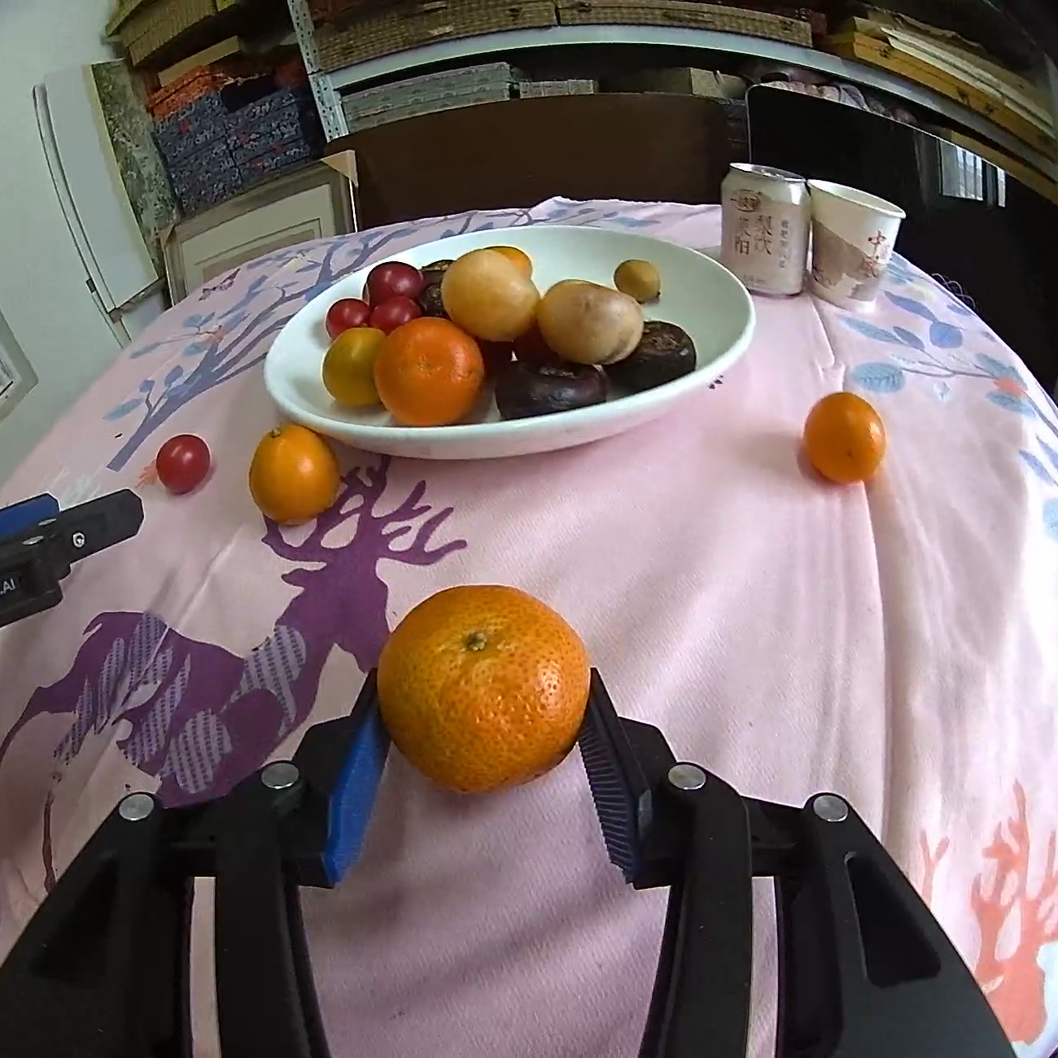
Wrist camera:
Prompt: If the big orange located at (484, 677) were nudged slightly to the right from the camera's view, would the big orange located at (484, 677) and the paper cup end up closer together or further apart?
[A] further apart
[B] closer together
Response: B

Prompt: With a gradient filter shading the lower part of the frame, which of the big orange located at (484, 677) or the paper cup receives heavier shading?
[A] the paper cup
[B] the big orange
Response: B

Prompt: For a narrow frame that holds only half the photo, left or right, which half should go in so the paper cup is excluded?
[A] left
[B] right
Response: A

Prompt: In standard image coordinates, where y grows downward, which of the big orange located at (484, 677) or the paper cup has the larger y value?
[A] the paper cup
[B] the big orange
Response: B

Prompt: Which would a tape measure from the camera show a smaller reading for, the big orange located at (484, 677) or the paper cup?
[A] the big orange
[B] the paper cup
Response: A

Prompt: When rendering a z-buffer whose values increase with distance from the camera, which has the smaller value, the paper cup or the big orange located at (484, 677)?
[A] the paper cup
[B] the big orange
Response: B

